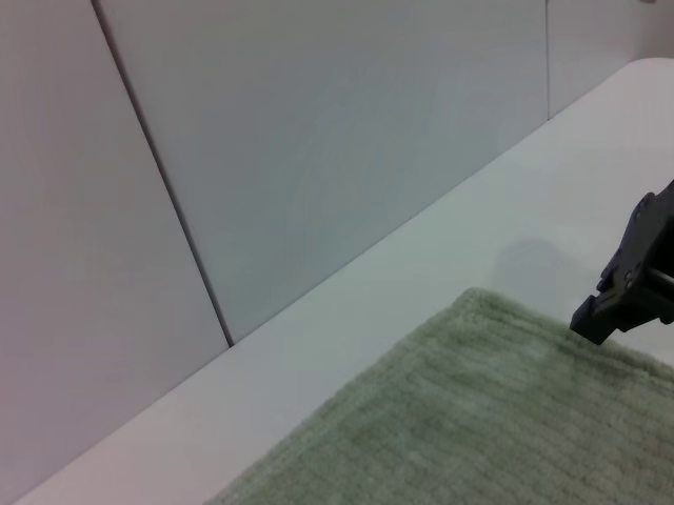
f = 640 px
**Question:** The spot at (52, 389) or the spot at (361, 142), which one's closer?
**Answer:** The spot at (52, 389)

